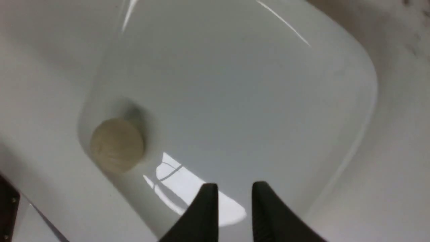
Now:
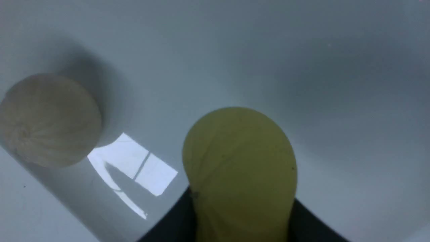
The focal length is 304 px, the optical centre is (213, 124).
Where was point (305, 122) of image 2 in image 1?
[247, 126]
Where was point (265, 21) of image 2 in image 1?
[212, 72]
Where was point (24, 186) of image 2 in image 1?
[109, 196]
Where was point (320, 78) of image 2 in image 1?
[248, 98]
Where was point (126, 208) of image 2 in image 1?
[161, 203]
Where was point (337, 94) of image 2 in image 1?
[259, 105]
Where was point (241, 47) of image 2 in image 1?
[203, 89]
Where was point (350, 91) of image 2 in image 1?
[265, 102]
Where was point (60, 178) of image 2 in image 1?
[127, 188]
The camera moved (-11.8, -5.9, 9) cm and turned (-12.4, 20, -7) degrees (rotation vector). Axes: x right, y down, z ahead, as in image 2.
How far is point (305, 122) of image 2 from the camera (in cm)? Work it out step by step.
Match in image 1: (247, 126)
Lens distortion: small
Without the rotation = (247, 126) rotated by (12.4, -20, 7) degrees = (142, 56)
Disparity in x = 142 - 305 = -163 px
Pixels from centre = 142 - 213 = -71 px
Depth = (focal length · move right - pixels from centre · move ahead) / disparity = (304 · (-11.8) - (-71) · 9) / (-163) = (-3587.2 - (-639)) / (-163) = -2948.2 / (-163) = 18.1 cm
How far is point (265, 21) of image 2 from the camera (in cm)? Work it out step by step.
Match in image 1: (212, 72)
Lens distortion: small
Without the rotation = (212, 72) rotated by (12.4, -20, 7) degrees = (109, -13)
Disparity in x = 109 - 265 = -156 px
Pixels from centre = 109 - 213 = -104 px
Depth = (focal length · move right - pixels from centre · move ahead) / disparity = (304 · (-11.8) - (-104) · 9) / (-156) = (-3587.2 - (-936)) / (-156) = -2651.2 / (-156) = 17.0 cm
